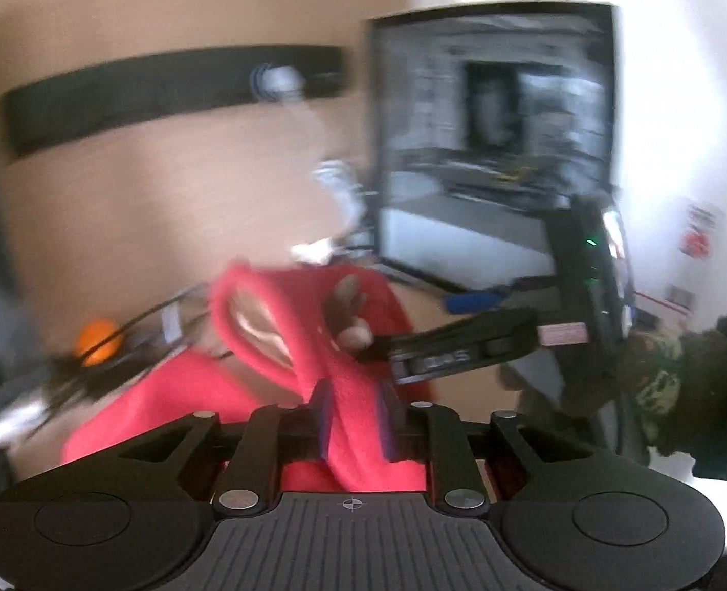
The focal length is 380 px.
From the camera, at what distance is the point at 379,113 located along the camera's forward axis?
50.4 cm

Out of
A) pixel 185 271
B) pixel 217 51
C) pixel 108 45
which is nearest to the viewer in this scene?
pixel 108 45

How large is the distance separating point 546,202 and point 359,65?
0.35 metres

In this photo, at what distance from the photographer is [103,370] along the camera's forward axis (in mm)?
366

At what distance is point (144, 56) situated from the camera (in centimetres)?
31.5

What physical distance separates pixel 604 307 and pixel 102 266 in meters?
0.47

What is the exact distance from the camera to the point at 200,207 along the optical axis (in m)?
0.45

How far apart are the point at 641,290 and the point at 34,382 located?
2.529ft

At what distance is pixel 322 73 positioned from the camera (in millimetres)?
482

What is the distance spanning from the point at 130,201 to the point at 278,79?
0.23 metres

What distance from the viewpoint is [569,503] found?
0.06 m

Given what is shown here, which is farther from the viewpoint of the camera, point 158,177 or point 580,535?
point 158,177

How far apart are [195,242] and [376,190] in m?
0.27

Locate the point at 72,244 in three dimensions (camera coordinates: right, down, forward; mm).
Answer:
(-320, -57, 342)

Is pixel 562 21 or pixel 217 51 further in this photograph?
pixel 217 51

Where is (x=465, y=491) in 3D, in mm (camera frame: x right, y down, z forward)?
(19, 36, 64)

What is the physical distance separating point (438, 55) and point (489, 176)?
0.17m

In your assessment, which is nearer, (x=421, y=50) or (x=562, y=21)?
(x=562, y=21)

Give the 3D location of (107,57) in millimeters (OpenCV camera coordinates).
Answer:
(-272, -257, 291)

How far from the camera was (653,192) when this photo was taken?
17.01 inches

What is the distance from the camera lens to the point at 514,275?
1.490ft

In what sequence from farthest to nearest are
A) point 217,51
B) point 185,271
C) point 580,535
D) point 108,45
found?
point 185,271 > point 217,51 > point 108,45 > point 580,535

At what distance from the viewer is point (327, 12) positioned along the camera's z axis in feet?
1.49
